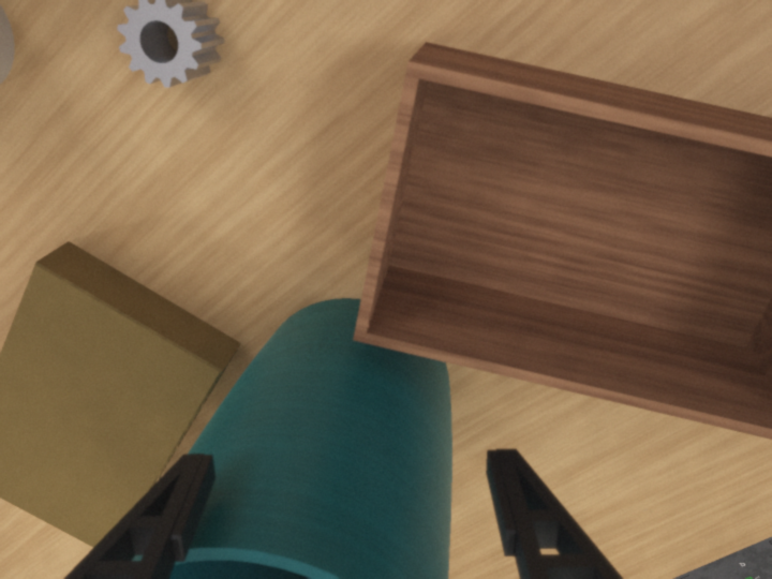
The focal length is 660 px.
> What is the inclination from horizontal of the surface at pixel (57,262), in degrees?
90
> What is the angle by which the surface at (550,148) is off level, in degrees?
0
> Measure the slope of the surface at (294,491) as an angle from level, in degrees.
90
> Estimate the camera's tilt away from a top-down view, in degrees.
26
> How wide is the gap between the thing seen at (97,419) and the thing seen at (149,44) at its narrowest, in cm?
8
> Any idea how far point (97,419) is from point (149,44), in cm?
15
